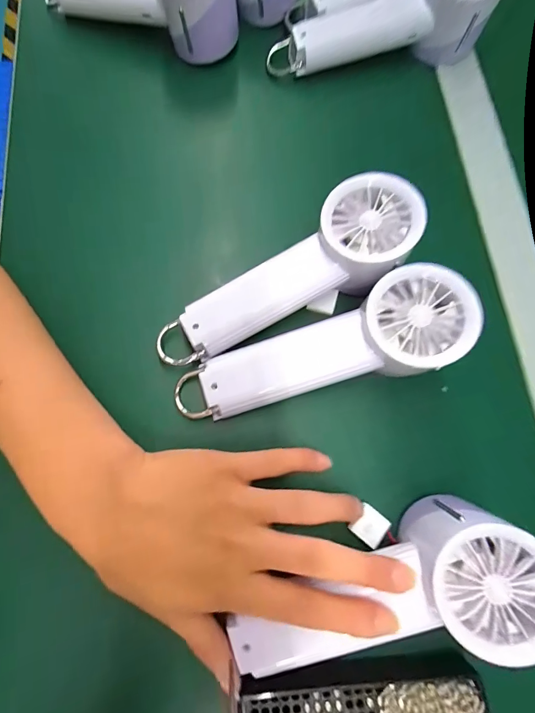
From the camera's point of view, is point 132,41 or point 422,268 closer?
point 422,268

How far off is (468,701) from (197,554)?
0.559 feet

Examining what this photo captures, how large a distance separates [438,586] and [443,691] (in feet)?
0.233

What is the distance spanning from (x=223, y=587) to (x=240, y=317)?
15.9cm

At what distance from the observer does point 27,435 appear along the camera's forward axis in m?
0.190

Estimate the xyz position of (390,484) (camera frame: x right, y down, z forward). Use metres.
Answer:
(0.082, 0.087, 0.274)

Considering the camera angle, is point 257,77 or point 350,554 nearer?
point 350,554

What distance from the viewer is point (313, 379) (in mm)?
250

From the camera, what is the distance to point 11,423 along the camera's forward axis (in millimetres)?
189

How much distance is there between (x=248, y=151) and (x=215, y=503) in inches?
15.04

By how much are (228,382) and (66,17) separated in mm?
396

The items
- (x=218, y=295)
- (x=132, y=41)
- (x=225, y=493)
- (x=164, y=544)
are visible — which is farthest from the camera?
(x=132, y=41)

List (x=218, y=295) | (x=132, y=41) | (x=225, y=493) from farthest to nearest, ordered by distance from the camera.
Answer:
1. (x=132, y=41)
2. (x=218, y=295)
3. (x=225, y=493)

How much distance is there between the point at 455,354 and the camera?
0.232 m

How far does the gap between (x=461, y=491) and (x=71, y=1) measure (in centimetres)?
53.0

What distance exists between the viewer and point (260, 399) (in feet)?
0.824

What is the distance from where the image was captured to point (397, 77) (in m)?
0.344

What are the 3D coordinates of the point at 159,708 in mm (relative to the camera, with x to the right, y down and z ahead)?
(-78, 245, 270)

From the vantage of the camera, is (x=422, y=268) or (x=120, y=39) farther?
(x=120, y=39)

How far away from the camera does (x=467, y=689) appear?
23.4cm

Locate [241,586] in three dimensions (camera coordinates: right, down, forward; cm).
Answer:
(-1.6, 12.4, 21.0)

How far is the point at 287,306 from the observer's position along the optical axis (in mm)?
261

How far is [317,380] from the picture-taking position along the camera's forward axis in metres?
0.251
